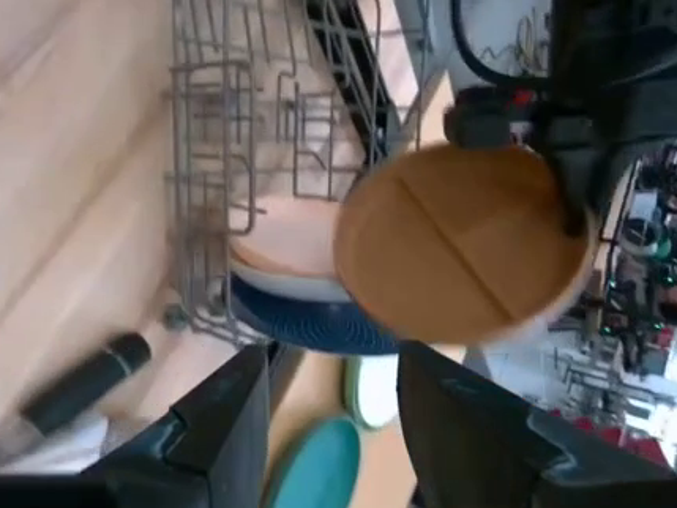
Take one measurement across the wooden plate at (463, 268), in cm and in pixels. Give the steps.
Physical size ≈ 18.5 cm
Opposite edges: (335, 239), (592, 251)
Apparent size = √((592 − 335)² + (251 − 239)²) = 257 px
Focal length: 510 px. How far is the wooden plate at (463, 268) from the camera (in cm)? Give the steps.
Distance = focal length × physical size ÷ apparent size = 510 × 18.5 ÷ 257 = 36.7 cm
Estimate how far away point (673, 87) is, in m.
0.276
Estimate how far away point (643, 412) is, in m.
4.291
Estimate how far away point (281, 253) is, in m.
0.463
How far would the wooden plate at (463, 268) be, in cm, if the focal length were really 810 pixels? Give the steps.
Distance = focal length × physical size ÷ apparent size = 810 × 18.5 ÷ 257 = 58.3 cm
